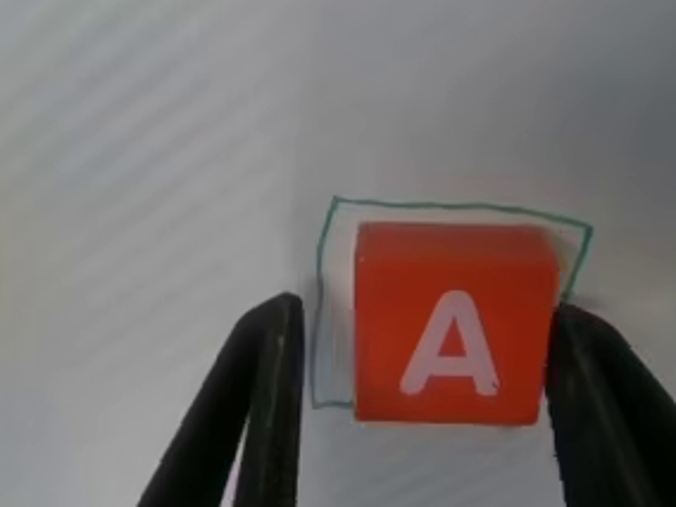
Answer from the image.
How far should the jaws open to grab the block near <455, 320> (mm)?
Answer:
28 millimeters
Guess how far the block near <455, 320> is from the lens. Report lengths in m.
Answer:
0.113 meters
